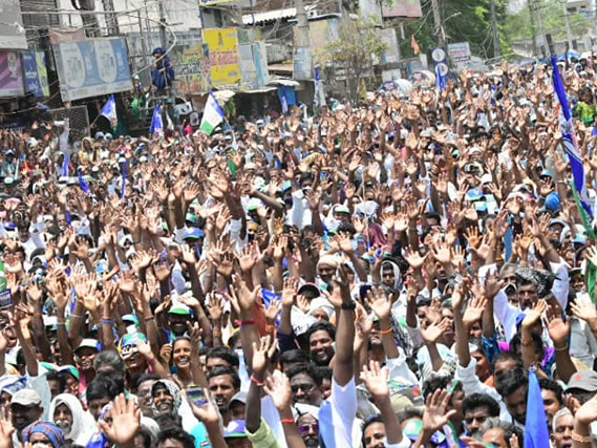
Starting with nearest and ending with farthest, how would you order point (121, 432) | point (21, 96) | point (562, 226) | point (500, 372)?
point (121, 432)
point (500, 372)
point (562, 226)
point (21, 96)

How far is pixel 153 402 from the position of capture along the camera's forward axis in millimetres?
7175

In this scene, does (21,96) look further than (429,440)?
Yes

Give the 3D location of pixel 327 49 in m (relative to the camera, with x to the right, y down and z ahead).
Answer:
(0.89, -5.28, 47.96)

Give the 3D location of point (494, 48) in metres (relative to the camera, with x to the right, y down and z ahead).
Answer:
(8.25, -7.36, 66.37)

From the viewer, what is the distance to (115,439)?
5304 mm

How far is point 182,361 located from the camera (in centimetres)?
794

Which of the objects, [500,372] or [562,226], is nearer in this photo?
[500,372]

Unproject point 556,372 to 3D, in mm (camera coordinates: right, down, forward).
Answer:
(1188, 685, 7322)

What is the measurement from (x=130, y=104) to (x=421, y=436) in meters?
32.6

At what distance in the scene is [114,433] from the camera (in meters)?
5.29

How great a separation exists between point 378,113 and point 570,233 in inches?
542

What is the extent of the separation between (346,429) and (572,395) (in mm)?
1064

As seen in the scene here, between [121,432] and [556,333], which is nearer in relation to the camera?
[121,432]

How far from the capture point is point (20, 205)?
1660 cm

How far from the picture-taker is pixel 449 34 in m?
66.3

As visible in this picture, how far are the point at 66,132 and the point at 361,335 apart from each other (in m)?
22.9

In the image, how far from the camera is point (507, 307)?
27.7 feet

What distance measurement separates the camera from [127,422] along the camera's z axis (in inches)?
209

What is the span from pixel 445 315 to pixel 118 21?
117 feet

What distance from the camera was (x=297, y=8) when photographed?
4546 centimetres

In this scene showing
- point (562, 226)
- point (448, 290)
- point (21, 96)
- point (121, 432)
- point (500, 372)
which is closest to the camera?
point (121, 432)

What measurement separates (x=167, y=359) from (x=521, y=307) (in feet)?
6.20
